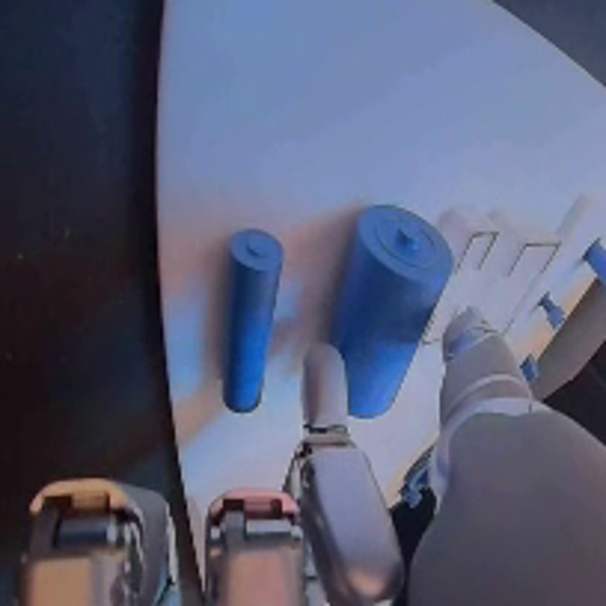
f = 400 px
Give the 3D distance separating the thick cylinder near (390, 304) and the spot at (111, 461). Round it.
~11 cm

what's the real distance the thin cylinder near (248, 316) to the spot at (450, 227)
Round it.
~10 cm

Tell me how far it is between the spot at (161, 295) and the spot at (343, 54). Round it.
~7 cm

